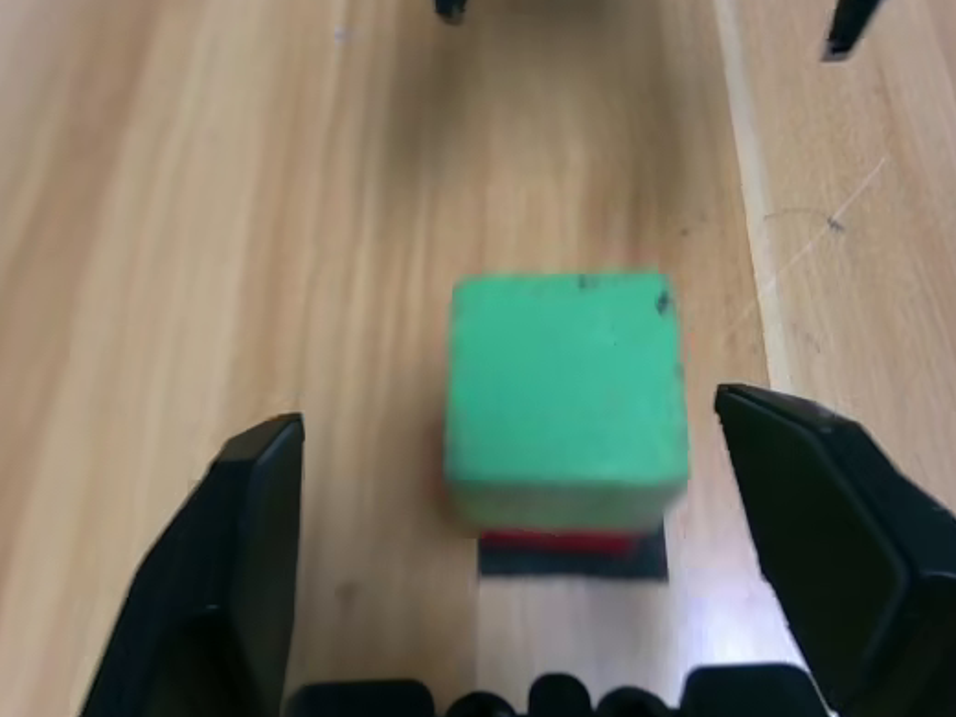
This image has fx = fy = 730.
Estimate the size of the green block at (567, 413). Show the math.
Actual size ≈ 5.6 cm
Endpoints: (567, 276), (567, 530)
Size in the image = 530 − 276 = 254 px
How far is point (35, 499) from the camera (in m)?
0.213
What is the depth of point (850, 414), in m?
0.196
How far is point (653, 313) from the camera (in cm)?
14.3
